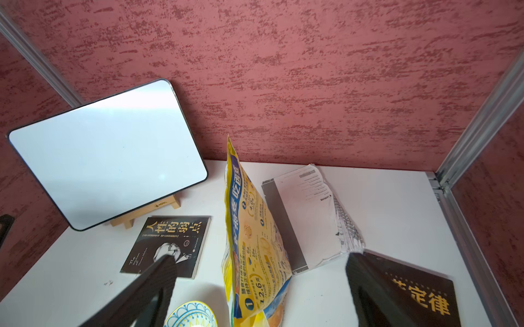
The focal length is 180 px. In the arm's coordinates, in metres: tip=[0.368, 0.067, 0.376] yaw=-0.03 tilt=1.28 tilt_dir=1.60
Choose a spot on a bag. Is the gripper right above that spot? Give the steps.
Bag: at (255, 240)
Going straight down, the gripper lands: below the image
Gap right in the image ≈ -0.045 m
Gap up in the image ≈ 0.098 m
Image right, in the arm's axes = (cos(yaw), sin(yaw)) = (cos(-0.03), sin(-0.03)) = (1.000, -0.030)
Image up, in the arm's axes = (-sin(yaw), cos(yaw)) = (0.030, 1.000)
Move = gap right × image right + gap up × image up = -0.045 × (1.000, -0.030) + 0.098 × (0.030, 1.000) = (-0.042, 0.099) m
Target = tip + move = (0.368, 0.067) + (-0.042, 0.099) = (0.326, 0.166) m
Distance to move = √((-0.042)² + 0.099²) = 0.108 m
Lined up (within 0.02 m)? 0.108 ≥ 0.02, so no
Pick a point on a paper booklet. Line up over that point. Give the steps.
Paper booklet: at (312, 212)
Going straight down, the gripper lands: below the image
Gap right in the image ≈ 0.071 m
Gap up in the image ≈ 0.231 m
Image right, in the arm's axes = (cos(yaw), sin(yaw)) = (cos(-0.03), sin(-0.03)) = (1.000, -0.030)
Image up, in the arm's axes = (-sin(yaw), cos(yaw)) = (0.030, 1.000)
Move = gap right × image right + gap up × image up = 0.071 × (1.000, -0.030) + 0.231 × (0.030, 1.000) = (0.078, 0.229) m
Target = tip + move = (0.368, 0.067) + (0.078, 0.229) = (0.446, 0.296) m
Distance to move = √(0.078² + 0.229²) = 0.242 m
Lined up before the move (within 0.02 m)? 0.242 ≥ 0.02, so no
